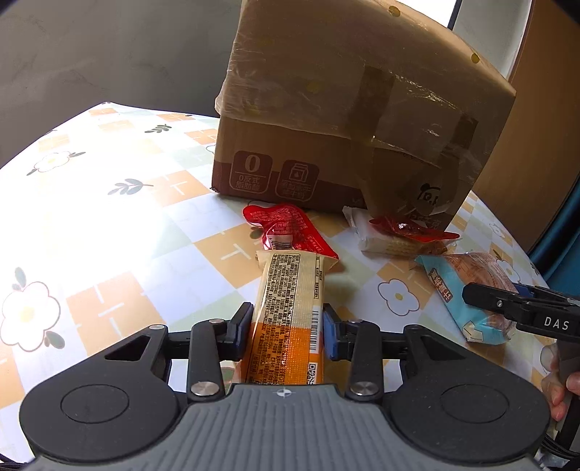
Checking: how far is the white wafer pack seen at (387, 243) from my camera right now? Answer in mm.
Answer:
Close to 249 mm.
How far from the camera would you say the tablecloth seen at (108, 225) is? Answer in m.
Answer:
Depth: 0.199 m.
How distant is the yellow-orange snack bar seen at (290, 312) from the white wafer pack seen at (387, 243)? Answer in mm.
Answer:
Estimated: 156 mm.
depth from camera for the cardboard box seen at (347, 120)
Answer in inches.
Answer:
Approximately 8.4 in.
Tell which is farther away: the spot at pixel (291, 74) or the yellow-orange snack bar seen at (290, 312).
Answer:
Farther: the spot at pixel (291, 74)
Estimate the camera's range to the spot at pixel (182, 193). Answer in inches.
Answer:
Roughly 10.1 in from the viewpoint.
